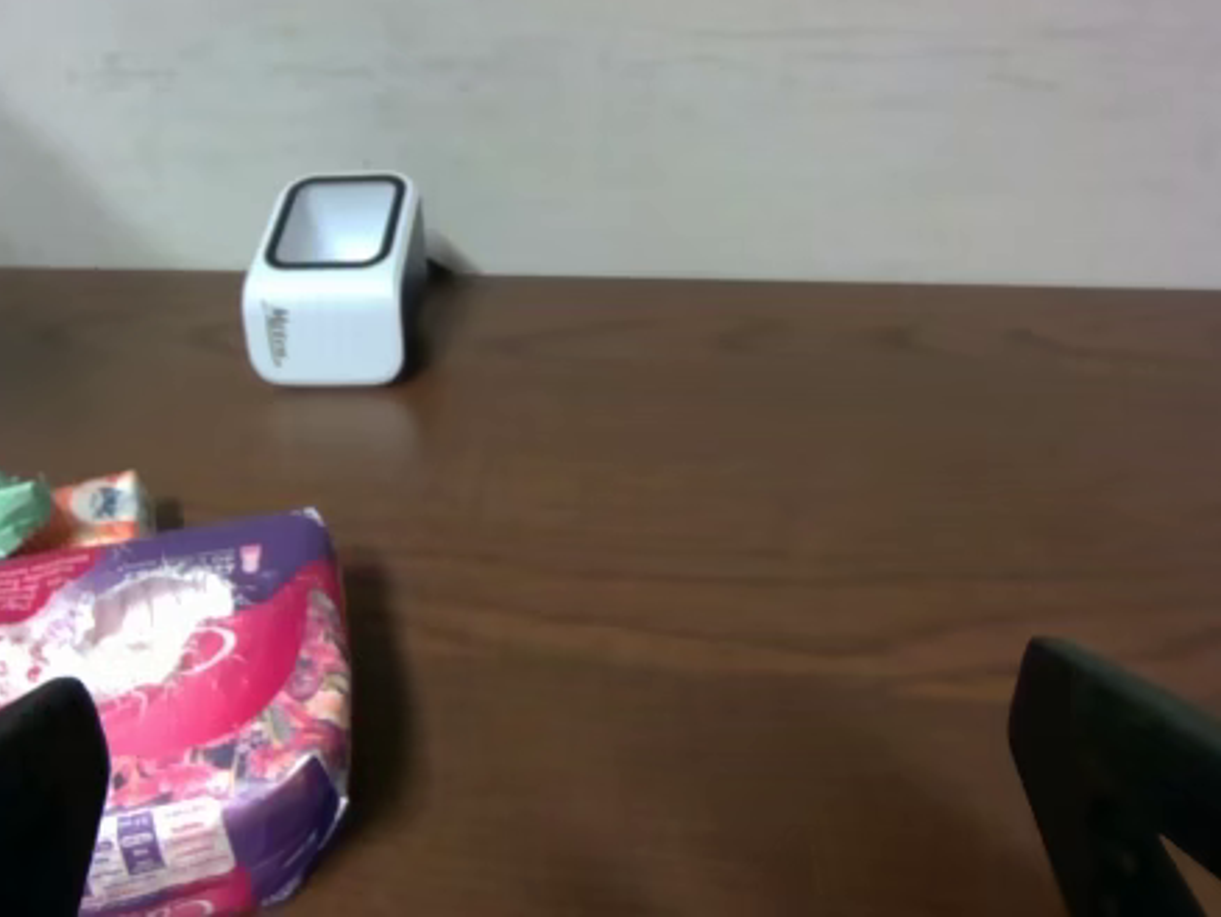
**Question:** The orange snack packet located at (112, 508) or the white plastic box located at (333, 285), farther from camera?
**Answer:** the white plastic box

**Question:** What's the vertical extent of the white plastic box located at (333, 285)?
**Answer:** 3.3 inches

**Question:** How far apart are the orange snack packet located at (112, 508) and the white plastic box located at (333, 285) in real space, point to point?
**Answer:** 6.5 inches

